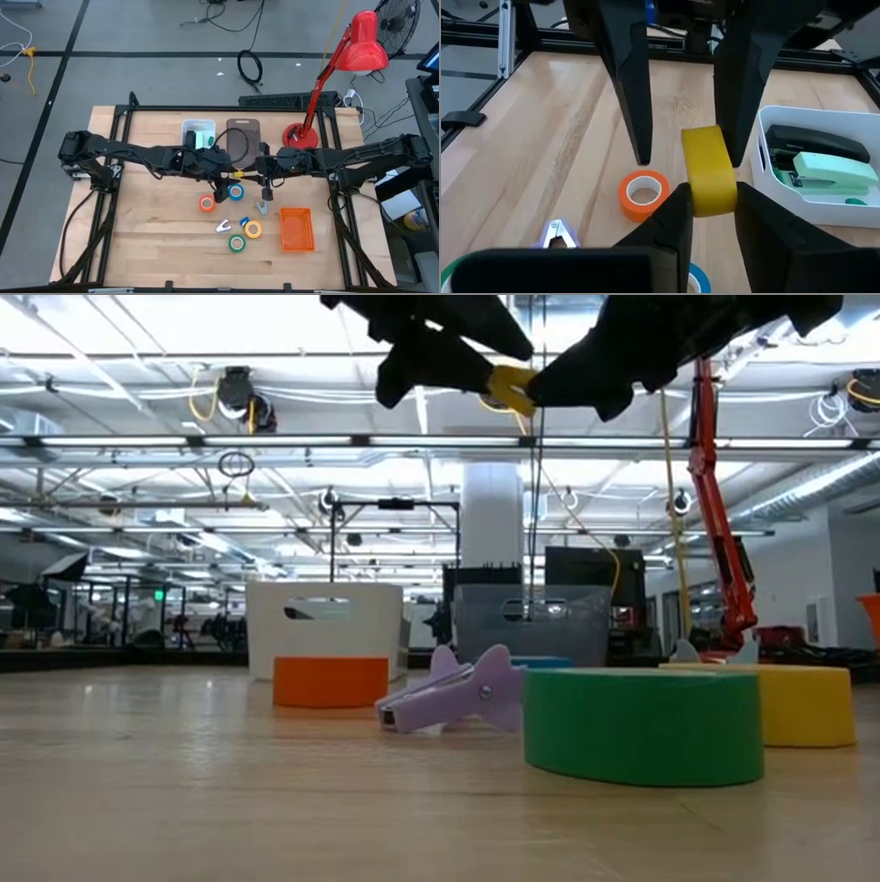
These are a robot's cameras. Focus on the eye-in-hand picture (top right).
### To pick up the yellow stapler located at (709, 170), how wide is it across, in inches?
Around 0.7 in across.

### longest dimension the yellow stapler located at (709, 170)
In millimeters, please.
Estimated 36 mm.

